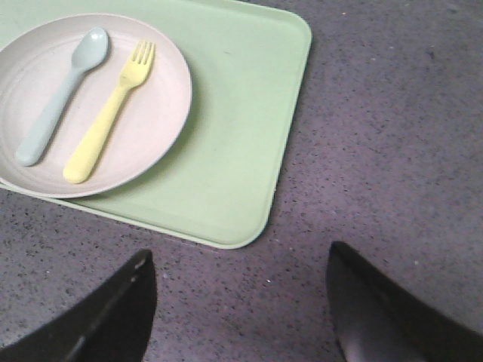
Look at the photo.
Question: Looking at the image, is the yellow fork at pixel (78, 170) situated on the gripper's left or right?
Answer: left

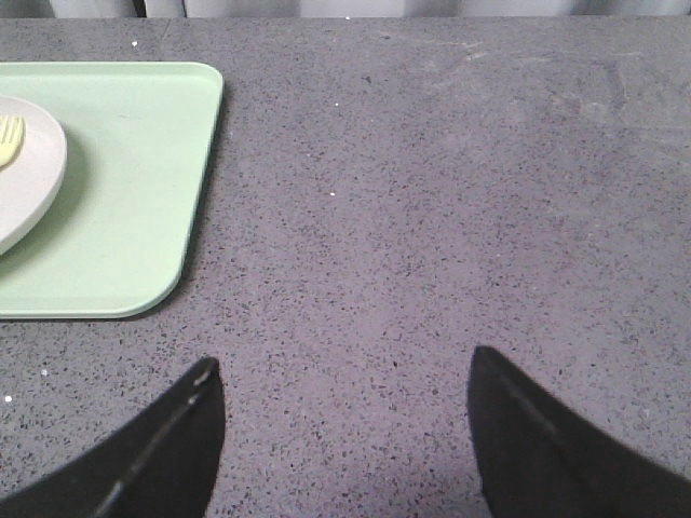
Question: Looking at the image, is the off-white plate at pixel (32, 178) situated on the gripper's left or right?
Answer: left

